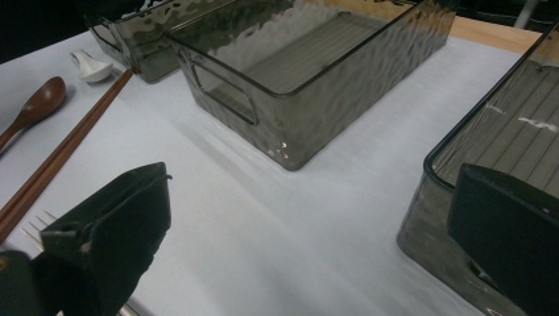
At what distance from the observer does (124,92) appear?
1.094 feet

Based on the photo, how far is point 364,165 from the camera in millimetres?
226

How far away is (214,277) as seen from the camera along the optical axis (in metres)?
0.182

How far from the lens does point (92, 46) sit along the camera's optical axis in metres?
0.426

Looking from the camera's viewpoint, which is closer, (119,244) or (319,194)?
(119,244)

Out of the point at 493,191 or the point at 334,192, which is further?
the point at 334,192

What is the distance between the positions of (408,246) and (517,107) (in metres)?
0.176

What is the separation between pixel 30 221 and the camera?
0.228 metres

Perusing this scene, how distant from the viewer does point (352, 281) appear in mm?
171

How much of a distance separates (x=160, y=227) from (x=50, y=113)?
0.338m

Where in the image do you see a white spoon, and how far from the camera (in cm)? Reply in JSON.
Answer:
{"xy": [91, 65], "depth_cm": 36.1}

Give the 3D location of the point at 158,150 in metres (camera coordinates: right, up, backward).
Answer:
(-0.111, 0.006, -0.263)

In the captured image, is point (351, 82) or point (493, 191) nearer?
point (493, 191)

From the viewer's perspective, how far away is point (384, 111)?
26.4cm

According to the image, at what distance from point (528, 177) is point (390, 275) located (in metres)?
0.126

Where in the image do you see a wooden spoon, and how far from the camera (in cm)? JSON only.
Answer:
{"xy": [40, 102], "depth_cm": 31.6}

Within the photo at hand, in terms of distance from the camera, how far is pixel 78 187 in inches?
9.66

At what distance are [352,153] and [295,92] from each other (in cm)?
8.7

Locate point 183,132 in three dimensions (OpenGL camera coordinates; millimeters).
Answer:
(-92, 24, -276)
